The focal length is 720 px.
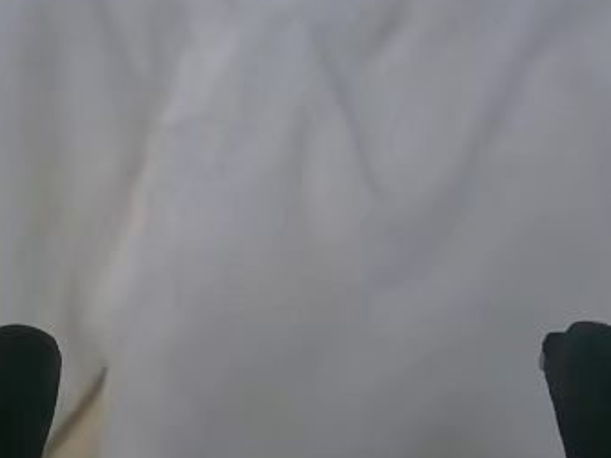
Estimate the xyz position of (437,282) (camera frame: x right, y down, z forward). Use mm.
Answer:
(32, 13, 177)

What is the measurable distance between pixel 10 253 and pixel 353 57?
112 millimetres

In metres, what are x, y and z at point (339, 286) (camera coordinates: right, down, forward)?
(0.008, 0.014, 0.176)

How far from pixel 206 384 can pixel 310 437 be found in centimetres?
2.6

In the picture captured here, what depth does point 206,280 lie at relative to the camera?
175mm

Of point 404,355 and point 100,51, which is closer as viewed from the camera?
point 404,355

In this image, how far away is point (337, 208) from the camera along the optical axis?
0.617ft

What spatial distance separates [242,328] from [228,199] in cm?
3.7

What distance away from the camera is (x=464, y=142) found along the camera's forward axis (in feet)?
0.66

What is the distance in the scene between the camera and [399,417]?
156 millimetres

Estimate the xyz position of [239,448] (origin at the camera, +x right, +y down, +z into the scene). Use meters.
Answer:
(-0.014, 0.048, 0.153)

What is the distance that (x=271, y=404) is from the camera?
0.522ft

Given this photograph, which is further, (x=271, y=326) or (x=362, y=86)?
(x=362, y=86)

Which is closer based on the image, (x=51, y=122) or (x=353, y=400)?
(x=353, y=400)

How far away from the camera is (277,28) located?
22.3 centimetres

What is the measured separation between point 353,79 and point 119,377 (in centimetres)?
10.8

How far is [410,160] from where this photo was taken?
0.647ft

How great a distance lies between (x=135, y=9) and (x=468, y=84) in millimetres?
103

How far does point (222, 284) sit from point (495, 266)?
0.218 ft

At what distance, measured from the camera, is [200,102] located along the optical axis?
0.20 meters

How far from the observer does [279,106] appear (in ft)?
0.67
